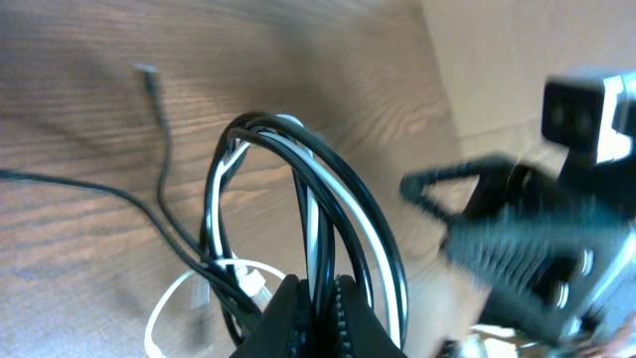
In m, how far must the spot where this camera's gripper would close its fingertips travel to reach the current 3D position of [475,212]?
0.169

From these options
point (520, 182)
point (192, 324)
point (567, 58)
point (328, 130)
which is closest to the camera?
point (520, 182)

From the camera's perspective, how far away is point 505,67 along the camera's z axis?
0.738 meters

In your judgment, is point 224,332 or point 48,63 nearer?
point 48,63

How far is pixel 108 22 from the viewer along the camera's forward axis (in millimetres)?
260

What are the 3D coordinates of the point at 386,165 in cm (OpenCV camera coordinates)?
(11.1, -2.4, 54.7)

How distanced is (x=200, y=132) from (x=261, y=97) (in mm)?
93

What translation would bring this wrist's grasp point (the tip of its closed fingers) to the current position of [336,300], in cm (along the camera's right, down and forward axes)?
(0.5, -0.4, -1.5)

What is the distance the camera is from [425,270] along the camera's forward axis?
59.0 centimetres

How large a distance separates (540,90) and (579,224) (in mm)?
707

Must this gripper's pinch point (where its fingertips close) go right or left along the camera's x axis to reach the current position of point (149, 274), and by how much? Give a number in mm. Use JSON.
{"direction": "left", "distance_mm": 133}

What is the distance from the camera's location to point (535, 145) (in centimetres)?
74.9

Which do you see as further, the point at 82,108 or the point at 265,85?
the point at 265,85

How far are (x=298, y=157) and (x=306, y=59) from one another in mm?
376

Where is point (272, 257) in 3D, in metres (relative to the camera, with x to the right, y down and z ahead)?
(-0.051, 0.082, 0.343)

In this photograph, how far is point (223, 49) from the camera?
0.340 meters

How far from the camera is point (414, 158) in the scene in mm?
632

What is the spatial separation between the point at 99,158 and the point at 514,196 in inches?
11.79

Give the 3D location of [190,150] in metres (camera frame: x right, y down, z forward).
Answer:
(-0.119, -0.026, 0.294)

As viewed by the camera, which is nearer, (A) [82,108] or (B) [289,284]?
(B) [289,284]

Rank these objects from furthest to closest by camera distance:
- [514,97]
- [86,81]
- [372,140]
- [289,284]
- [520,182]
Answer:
1. [514,97]
2. [372,140]
3. [86,81]
4. [520,182]
5. [289,284]

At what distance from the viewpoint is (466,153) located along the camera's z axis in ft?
2.775

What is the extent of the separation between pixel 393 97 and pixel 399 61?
0.105 meters

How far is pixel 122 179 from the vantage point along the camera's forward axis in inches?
9.82

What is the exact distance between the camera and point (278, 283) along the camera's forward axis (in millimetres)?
342

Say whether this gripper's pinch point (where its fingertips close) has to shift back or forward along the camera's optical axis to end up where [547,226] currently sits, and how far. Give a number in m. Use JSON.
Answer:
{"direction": "forward", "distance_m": 0.050}

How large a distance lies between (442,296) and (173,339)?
0.520m
